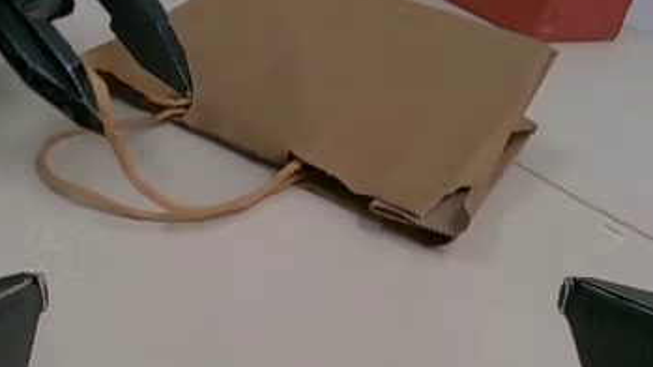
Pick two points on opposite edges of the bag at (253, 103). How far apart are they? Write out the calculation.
Real span ~ 19.6 cm
Opposite edges: (90, 53), (496, 179)
Span in pixels = sqrt((496 - 90)**2 + (179 - 53)**2) = 425 px
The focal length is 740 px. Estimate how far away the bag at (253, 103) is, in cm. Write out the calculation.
Depth = focal length * real span / span in pixels = 740 * 19.6 / 425 = 34.1 cm
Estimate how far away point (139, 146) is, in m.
0.32
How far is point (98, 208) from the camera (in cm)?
27.6
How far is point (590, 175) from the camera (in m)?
0.39
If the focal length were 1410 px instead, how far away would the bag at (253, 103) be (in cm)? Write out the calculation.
Depth = focal length * real span / span in pixels = 1410 * 19.6 / 425 = 65.0 cm
